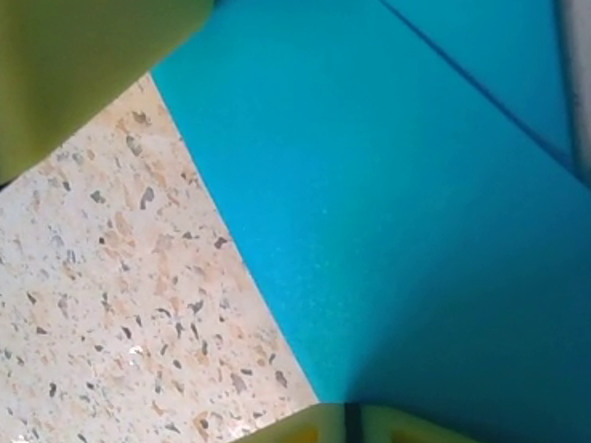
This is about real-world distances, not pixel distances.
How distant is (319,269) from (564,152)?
0.037m

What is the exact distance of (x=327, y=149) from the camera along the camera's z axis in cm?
8.3

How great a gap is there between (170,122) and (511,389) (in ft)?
0.214

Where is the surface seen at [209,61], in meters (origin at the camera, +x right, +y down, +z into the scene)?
(-0.012, -0.023, 0.091)

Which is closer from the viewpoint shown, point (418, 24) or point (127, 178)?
point (418, 24)

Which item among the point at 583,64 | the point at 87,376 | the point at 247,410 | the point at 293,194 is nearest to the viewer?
the point at 583,64

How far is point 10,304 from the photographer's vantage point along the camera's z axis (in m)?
0.148

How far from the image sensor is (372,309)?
85 mm

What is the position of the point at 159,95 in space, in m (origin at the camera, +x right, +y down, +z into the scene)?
(-0.022, -0.020, 0.103)

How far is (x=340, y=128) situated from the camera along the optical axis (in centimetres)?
8.1

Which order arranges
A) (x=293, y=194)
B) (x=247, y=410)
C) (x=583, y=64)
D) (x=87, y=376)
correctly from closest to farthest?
(x=583, y=64) < (x=293, y=194) < (x=247, y=410) < (x=87, y=376)

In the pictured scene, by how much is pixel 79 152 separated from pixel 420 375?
75mm

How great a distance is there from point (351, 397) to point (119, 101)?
6.2cm

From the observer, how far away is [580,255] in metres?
0.067

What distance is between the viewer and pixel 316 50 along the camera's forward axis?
0.263ft

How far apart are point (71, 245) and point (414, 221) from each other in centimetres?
7.7

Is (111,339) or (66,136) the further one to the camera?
(111,339)

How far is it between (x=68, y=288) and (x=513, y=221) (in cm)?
9.5

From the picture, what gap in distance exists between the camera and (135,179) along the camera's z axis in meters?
0.111

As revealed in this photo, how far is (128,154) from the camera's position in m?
0.111

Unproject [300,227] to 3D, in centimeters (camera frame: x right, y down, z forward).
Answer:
(0.1, 0.1, 8.9)

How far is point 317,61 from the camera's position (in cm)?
8.0

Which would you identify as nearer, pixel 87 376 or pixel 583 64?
pixel 583 64
